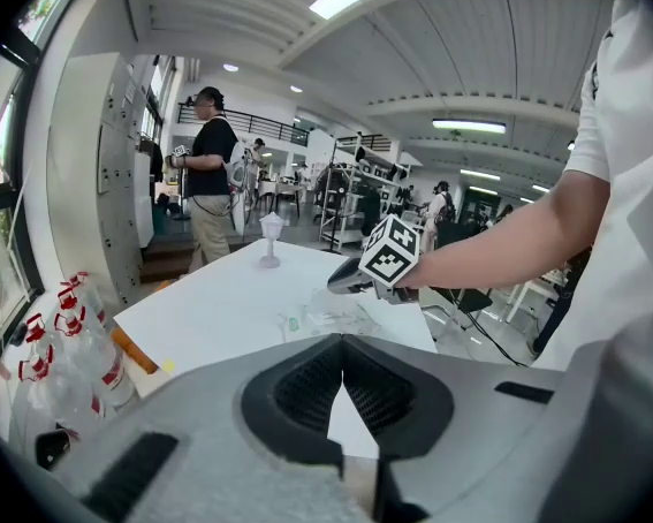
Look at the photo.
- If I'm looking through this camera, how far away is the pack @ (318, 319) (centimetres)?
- 35.7 centimetres.
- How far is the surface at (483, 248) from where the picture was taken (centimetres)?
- 19.6 centimetres.
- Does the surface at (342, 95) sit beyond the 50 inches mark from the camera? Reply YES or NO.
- YES.
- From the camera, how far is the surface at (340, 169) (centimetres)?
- 292.1 centimetres.
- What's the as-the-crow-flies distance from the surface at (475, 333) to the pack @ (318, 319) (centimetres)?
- 208.9 centimetres.
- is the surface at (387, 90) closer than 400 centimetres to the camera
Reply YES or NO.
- YES.
